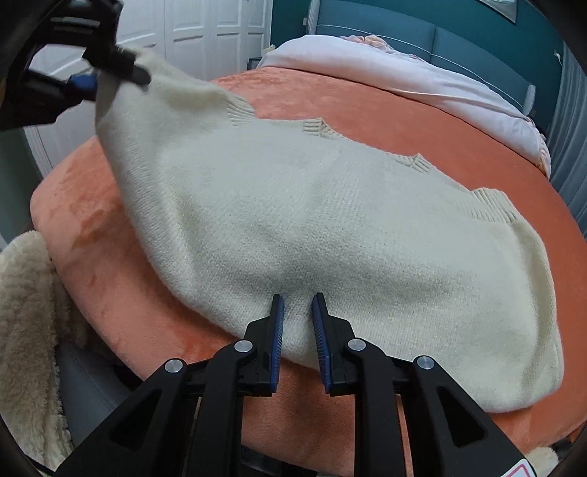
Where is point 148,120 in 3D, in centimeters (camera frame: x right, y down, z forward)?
(-11.4, -9.9, 13.0)

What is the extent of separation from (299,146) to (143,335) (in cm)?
20.6

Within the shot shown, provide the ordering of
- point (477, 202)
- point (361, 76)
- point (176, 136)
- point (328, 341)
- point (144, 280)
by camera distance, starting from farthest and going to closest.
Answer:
point (361, 76) → point (477, 202) → point (176, 136) → point (144, 280) → point (328, 341)

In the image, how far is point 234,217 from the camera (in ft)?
0.426

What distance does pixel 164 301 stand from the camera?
12.5 cm

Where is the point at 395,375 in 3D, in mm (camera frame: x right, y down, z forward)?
(36, 45, 66)

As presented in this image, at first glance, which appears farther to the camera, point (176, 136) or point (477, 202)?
point (477, 202)

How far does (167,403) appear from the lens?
0.153 ft

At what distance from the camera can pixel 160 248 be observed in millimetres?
119

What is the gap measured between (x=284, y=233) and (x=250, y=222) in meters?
0.022

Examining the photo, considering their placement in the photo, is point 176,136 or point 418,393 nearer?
point 418,393

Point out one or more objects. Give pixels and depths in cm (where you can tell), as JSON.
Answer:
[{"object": "cream knit sweater", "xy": [312, 228], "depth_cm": 12.5}, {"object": "orange blanket", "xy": [404, 121], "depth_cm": 41.3}, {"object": "fluffy cream throw", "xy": [26, 330]}, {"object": "teal headboard", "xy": [459, 40]}, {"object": "pale pink duvet", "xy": [404, 70], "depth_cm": 63.5}]

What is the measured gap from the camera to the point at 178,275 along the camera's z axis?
118mm

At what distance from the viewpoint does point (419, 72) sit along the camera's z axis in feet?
2.061

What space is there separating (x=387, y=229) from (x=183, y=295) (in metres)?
0.129

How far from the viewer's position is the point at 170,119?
0.520ft

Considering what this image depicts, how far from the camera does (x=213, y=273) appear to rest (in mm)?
119
